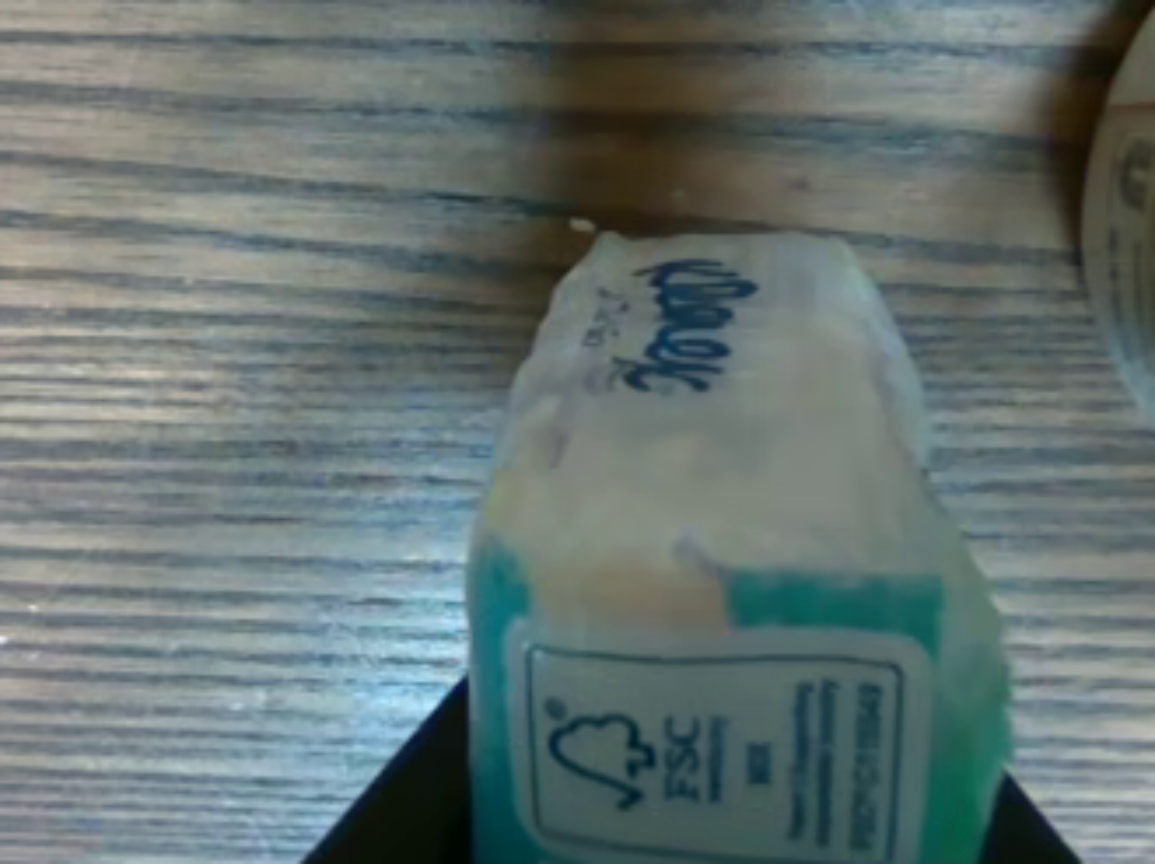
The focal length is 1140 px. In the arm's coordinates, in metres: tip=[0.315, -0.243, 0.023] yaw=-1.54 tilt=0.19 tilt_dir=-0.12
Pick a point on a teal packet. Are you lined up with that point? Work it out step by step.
Teal packet: pixel (743, 687)
Spot straight below the gripper: (648, 552)
Offset right in the picture: about 0.005 m
Offset up in the picture: about 0.023 m, ignoring height (the point only appears below the landing spot because of the viewpoint)
Picture right, in the arm's axes = (cos(yaw), sin(yaw)) = (cos(-1.54), sin(-1.54)) = (0.031, -1.000)
Picture up, in the arm's axes = (-sin(yaw), cos(yaw)) = (1.000, 0.031)
Move = offset right * picture right + offset up * picture up = 0.005 * (0.031, -1.000) + 0.023 * (1.000, 0.031) = (0.023, -0.004) m
Goal = tip + move = (0.315, -0.243) + (0.023, -0.004) = (0.338, -0.247) m
Distance to move = sqrt(0.023^2 + (-0.004)^2) = 0.023 m
Lined up (within 0.02 m)? 0.023 >= 0.02, so no
